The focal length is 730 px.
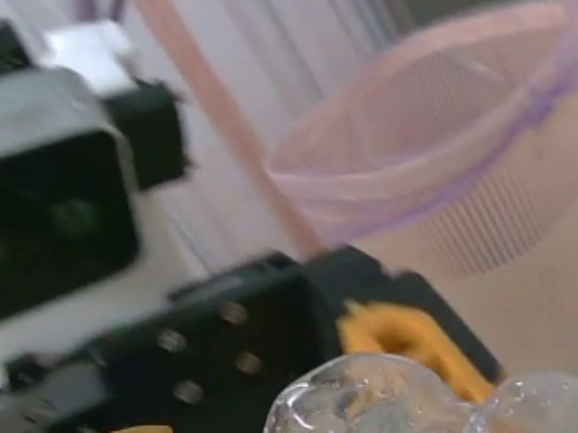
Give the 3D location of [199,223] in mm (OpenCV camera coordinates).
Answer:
(-99, 8, 864)

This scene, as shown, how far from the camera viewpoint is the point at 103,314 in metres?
0.193

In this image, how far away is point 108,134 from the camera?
14.2 cm

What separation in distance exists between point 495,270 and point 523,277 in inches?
0.88

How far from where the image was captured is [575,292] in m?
0.522

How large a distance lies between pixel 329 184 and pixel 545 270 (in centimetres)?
16.5

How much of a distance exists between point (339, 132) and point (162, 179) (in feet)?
1.692

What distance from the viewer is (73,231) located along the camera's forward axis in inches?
5.97

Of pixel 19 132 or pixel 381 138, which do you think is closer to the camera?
pixel 19 132

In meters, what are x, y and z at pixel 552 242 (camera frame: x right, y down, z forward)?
(0.187, 0.019, 0.500)

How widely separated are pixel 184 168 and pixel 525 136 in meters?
0.357

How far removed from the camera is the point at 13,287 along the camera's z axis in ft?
0.500

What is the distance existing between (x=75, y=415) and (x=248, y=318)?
0.044 m

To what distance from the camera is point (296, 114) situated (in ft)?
2.955

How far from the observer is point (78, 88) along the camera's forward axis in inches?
5.83

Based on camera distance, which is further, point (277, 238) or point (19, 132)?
point (277, 238)

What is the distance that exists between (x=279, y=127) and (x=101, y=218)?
0.748 m

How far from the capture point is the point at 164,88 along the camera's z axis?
0.151m

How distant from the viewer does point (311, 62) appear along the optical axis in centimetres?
89.9

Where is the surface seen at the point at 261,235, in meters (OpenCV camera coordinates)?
(-0.031, 0.022, 0.899)

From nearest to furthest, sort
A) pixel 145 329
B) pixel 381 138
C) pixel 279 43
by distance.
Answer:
pixel 145 329, pixel 381 138, pixel 279 43

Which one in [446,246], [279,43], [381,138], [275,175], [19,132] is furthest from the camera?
[279,43]

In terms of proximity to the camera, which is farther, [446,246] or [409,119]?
[409,119]
